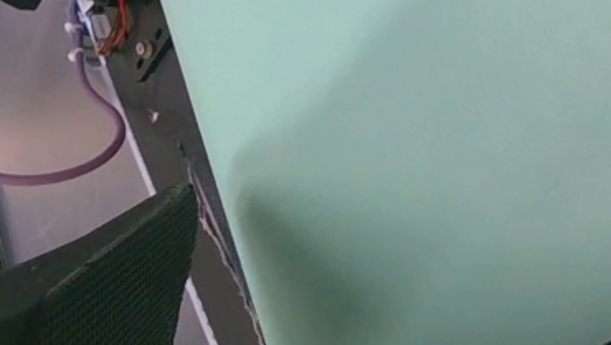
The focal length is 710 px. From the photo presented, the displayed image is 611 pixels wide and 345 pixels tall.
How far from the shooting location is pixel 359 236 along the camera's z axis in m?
0.127

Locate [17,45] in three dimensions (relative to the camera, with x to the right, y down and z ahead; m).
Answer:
(-0.295, -0.133, 0.758)

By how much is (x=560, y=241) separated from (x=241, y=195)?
7.6 centimetres

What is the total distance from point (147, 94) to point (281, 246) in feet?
1.452

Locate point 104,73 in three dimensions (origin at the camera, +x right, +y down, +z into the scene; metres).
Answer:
(-0.168, -0.085, 0.616)

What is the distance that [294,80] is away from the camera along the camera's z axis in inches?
5.58

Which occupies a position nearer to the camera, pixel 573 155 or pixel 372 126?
pixel 573 155

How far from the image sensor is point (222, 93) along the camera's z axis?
0.163 metres

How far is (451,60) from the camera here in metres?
0.111

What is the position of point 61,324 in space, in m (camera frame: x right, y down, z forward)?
(-0.029, 0.018, 0.091)

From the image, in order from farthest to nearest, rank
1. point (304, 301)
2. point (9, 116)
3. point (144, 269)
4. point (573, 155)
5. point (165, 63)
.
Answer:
point (9, 116) > point (165, 63) > point (304, 301) > point (144, 269) > point (573, 155)

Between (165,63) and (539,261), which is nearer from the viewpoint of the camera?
(539,261)

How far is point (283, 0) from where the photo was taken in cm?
14.6

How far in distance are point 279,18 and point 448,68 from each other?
0.047 meters

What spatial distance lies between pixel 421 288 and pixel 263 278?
4.2 centimetres

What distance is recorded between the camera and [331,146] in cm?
13.3

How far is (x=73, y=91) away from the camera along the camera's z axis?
2.192 ft

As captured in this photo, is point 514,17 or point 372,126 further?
point 372,126

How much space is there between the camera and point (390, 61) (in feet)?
0.398

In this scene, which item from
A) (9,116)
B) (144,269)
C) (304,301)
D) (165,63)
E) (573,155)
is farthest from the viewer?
(9,116)

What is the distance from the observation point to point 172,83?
539mm

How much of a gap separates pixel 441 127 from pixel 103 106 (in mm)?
529

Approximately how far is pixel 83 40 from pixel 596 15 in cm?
60.7
